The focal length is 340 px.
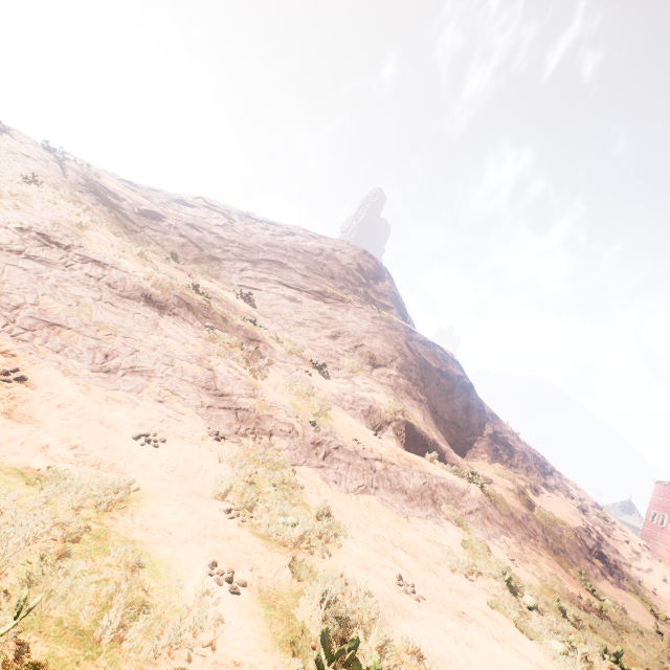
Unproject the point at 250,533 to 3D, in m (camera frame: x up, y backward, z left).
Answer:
(-3.23, -5.46, 1.37)

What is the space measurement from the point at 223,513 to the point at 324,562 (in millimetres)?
1899

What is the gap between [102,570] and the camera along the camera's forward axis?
3.38 m

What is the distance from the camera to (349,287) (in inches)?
1353

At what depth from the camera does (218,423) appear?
866 cm

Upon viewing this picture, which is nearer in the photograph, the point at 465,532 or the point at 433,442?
the point at 465,532

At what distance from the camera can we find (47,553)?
10.6 ft

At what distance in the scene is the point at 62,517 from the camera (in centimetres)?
374

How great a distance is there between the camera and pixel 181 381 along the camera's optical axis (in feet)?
29.7

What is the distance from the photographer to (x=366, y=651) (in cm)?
372

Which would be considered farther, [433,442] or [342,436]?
[433,442]

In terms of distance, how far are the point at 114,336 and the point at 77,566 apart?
6896 mm

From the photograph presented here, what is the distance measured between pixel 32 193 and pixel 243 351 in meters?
9.78

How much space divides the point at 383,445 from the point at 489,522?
15.8 ft

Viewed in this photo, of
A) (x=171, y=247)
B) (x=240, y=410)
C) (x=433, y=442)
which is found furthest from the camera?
(x=171, y=247)

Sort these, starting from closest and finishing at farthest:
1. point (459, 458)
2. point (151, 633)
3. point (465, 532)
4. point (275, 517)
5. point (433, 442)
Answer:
1. point (151, 633)
2. point (275, 517)
3. point (465, 532)
4. point (433, 442)
5. point (459, 458)

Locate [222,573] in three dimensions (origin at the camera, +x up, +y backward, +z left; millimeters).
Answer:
(-2988, -4203, 1412)

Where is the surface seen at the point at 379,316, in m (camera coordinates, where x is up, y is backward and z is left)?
(1.37, -25.09, -3.33)

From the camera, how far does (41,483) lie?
4.20m

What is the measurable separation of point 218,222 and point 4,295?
83.4 ft

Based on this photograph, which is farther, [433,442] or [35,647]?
[433,442]

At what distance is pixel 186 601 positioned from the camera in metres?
3.55

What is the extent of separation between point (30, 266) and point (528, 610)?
50.2 ft
